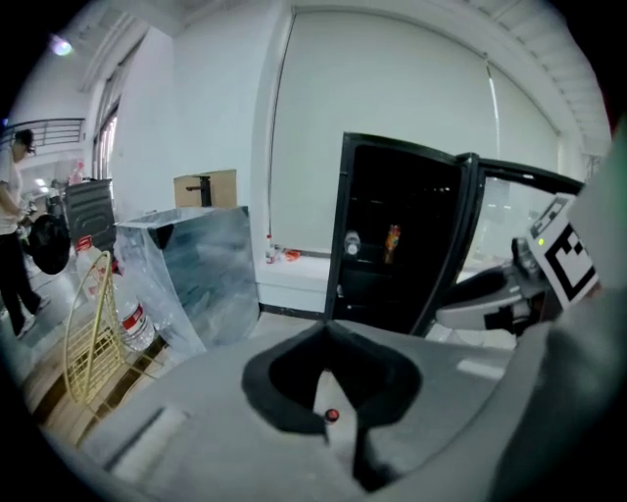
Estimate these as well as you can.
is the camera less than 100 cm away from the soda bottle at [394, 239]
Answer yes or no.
Yes
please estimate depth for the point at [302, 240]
I'd say 107.6 cm.
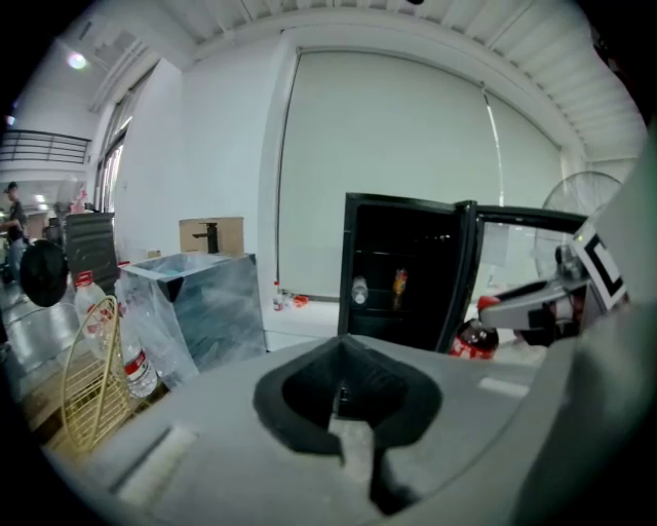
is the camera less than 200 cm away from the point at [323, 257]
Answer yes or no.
Yes
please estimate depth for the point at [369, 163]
I'd say 91.5 cm.
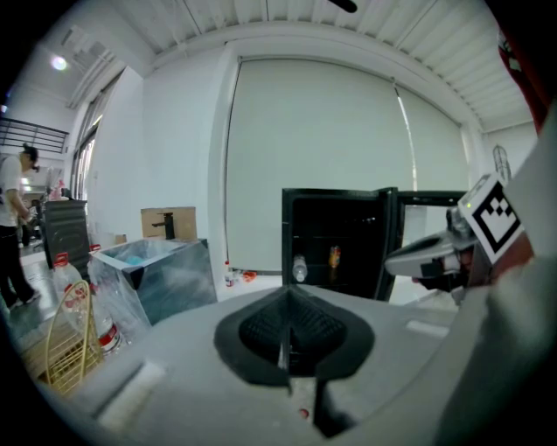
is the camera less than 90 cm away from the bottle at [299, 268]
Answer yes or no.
Yes
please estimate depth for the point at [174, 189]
I'd say 77.6 cm.
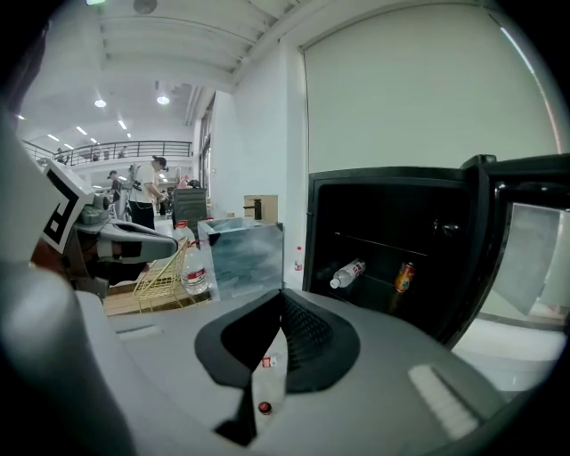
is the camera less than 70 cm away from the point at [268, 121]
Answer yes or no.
No
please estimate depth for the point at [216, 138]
I'd say 219.3 cm.
